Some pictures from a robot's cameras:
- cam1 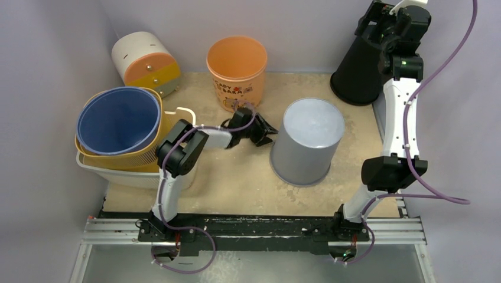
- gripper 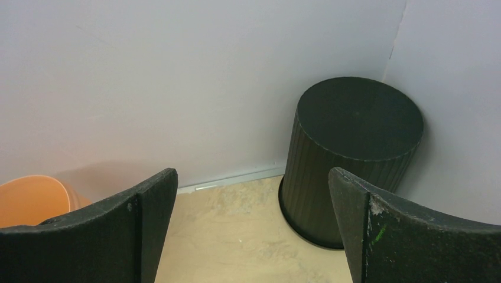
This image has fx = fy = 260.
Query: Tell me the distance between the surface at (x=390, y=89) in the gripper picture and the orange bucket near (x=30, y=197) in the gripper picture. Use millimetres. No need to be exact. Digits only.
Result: 680
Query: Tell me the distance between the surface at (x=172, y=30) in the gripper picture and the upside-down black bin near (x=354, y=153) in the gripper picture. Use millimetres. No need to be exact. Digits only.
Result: 298
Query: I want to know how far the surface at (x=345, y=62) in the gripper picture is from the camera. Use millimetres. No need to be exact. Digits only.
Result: 431
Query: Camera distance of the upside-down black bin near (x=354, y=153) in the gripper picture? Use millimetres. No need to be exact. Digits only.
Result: 337
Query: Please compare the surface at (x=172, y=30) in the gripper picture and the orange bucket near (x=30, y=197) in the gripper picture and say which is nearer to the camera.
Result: surface at (x=172, y=30) in the gripper picture
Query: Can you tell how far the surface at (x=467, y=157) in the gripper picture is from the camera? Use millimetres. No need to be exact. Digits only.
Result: 315
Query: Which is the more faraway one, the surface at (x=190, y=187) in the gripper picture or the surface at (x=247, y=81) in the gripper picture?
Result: surface at (x=190, y=187) in the gripper picture
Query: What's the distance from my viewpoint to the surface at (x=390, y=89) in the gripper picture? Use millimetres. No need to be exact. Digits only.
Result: 413
